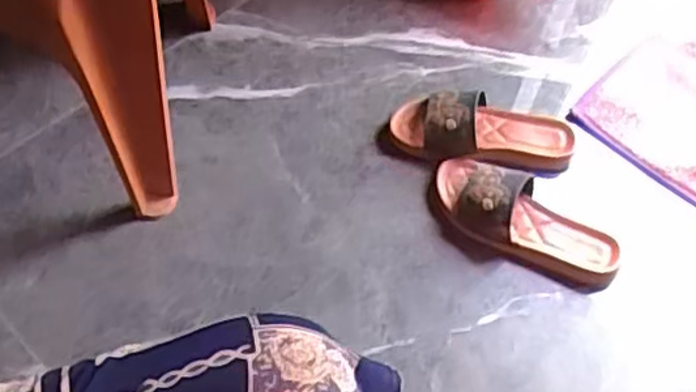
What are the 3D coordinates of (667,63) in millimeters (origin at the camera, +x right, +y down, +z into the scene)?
(437, -181, 1091)

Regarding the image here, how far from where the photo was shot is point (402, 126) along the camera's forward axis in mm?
963

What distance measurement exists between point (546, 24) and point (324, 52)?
334 millimetres

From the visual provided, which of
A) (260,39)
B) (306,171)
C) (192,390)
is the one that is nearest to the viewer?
(192,390)

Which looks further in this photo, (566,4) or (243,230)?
(566,4)

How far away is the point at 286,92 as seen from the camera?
1006 mm

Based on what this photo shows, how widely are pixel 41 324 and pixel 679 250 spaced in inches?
28.51

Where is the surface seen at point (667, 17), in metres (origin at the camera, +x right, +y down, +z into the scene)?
(0.448, -0.250, 1.118)

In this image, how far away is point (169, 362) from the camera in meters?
0.431

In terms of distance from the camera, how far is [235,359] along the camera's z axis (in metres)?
0.431

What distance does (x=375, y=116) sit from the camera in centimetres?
99.8

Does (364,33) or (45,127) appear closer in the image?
(45,127)

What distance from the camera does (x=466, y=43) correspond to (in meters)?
1.070

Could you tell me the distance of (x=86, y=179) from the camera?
36.54 inches

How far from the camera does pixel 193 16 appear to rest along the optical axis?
1.072 m

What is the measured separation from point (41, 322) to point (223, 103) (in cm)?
34.1

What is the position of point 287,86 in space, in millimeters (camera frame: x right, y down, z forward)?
(-77, -139, 1009)

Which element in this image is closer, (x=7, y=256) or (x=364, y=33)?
(x=7, y=256)

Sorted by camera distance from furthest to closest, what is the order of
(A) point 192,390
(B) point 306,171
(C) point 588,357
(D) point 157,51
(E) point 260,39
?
(E) point 260,39 → (B) point 306,171 → (C) point 588,357 → (D) point 157,51 → (A) point 192,390

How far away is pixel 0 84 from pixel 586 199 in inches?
30.05

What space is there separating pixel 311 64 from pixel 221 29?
5.57 inches

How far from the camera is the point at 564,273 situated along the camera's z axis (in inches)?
35.26

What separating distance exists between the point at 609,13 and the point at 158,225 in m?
0.710
